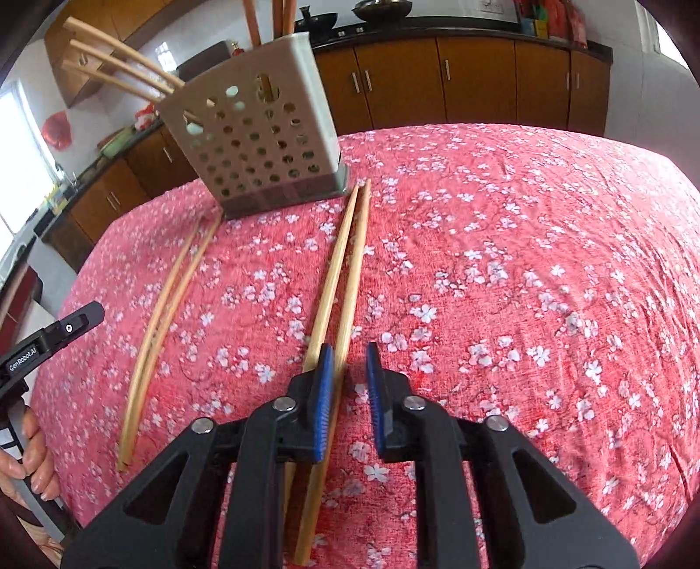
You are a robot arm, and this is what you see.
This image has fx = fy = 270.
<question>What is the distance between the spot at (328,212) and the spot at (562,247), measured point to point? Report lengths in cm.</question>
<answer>18.2 centimeters</answer>
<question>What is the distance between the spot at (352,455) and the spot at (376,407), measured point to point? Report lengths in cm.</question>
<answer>4.4 centimeters</answer>
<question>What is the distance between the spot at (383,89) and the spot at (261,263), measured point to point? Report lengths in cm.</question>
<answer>122.9 centimeters</answer>
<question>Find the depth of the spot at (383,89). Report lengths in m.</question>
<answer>1.010 meters</answer>
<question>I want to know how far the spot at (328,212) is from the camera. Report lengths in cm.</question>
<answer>21.5 centimeters</answer>
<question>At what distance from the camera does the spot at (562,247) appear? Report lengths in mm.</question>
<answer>140 millimeters</answer>
